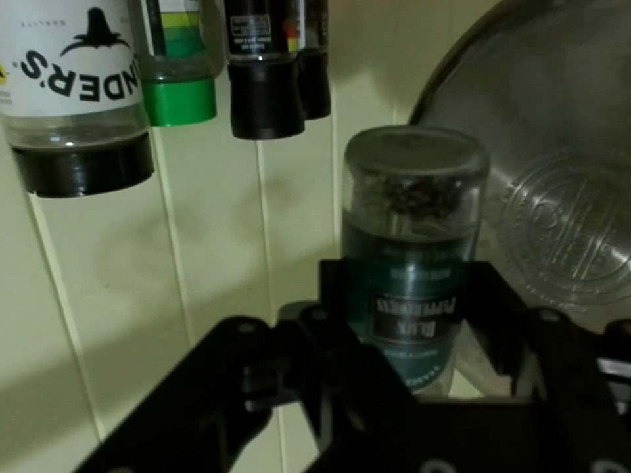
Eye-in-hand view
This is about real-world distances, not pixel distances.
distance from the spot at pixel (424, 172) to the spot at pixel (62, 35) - 0.17 m.
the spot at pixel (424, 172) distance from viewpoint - 0.13 m.
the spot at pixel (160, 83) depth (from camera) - 0.27 m.
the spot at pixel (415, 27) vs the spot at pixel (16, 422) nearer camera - The spot at pixel (16, 422).
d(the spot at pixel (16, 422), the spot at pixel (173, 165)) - 0.20 m.
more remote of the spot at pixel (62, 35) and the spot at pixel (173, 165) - The spot at pixel (173, 165).
